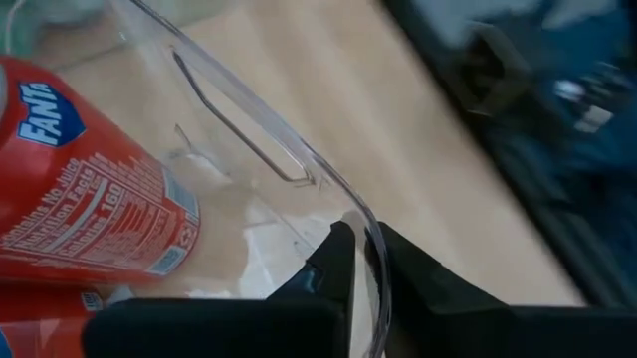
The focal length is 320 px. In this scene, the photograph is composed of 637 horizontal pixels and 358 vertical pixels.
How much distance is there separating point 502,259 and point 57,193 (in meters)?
0.208

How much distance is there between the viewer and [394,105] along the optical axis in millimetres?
222

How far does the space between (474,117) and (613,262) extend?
0.374ft

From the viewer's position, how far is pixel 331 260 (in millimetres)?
75

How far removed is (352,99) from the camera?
0.737 feet

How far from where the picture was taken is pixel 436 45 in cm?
23.2

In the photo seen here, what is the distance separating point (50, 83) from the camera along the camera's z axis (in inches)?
3.74

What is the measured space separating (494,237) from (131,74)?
26.9 cm

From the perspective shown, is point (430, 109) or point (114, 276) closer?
point (114, 276)

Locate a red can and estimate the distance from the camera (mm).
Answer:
(91,199), 100 mm

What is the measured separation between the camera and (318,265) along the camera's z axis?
0.238 feet

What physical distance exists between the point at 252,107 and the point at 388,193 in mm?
110

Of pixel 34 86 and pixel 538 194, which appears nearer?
pixel 34 86

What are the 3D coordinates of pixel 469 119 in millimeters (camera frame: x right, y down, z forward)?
(99, -42, 216)

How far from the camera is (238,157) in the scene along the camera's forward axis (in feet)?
0.691

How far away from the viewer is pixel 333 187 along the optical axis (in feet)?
0.668

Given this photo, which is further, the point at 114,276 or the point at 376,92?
the point at 376,92

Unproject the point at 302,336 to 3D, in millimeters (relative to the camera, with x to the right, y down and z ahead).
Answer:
(-2, 17, 35)
